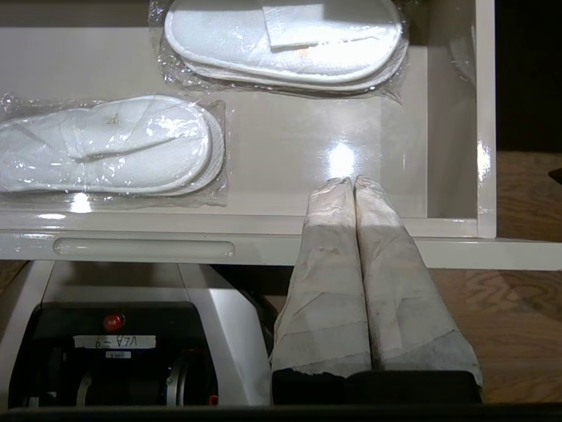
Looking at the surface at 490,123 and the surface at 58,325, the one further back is the surface at 58,325.
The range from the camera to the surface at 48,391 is 64.5 cm.
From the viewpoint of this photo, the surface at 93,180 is 43.5 cm away.
